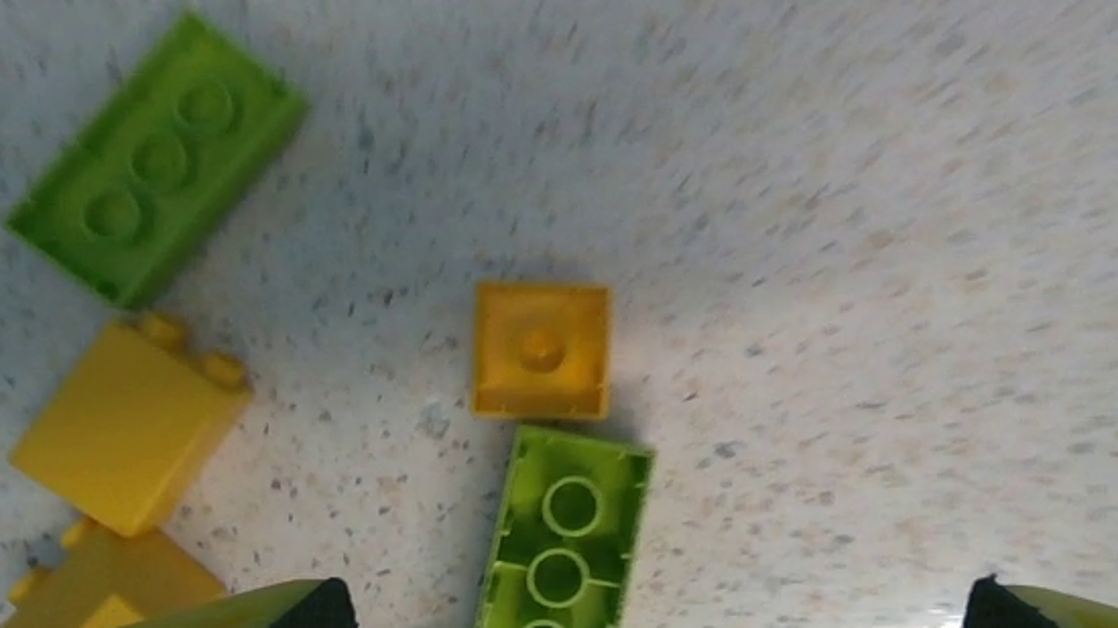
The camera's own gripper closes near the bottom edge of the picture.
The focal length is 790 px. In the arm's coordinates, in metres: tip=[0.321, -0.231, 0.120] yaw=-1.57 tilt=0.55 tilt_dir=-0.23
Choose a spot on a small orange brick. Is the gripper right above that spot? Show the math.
Small orange brick: at (541, 348)
Going straight down, the gripper lands at: (607, 507)
Error right in the image ≈ -0.015 m
Error up in the image ≈ 0.036 m
Image right, in the arm's axes = (cos(yaw), sin(yaw)) = (cos(-1.57), sin(-1.57)) = (0.001, -1.000)
Image up, in the arm's axes = (-sin(yaw), cos(yaw)) = (1.000, 0.001)
Move = error right × image right + error up × image up = -0.015 × (0.001, -1.000) + 0.036 × (1.000, 0.001) = (0.036, 0.015) m
Goal = tip + move = (0.321, -0.231) + (0.036, 0.015) = (0.357, -0.216) m
Length of the move = √(0.036² + 0.015²) = 0.039 m
Lined up (within 0.02 m)? 0.039 ≥ 0.02, so no
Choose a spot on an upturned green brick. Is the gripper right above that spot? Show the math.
Upturned green brick: at (557, 574)
Going straight down, the gripper lands at: (607, 507)
Error right in the image ≈ -0.011 m
Error up in the image ≈ -0.015 m
Image right, in the arm's axes = (cos(yaw), sin(yaw)) = (cos(-1.57), sin(-1.57)) = (0.001, -1.000)
Image up, in the arm's axes = (-sin(yaw), cos(yaw)) = (1.000, 0.001)
Move = error right × image right + error up × image up = -0.011 × (0.001, -1.000) + (-0.015) × (1.000, 0.001) = (-0.015, 0.011) m
Goal = tip + move = (0.321, -0.231) + (-0.015, 0.011) = (0.306, -0.220) m
Length of the move = √((-0.015)² + 0.011²) = 0.019 m
Lined up (within 0.02 m)? 0.019 < 0.02, so yes
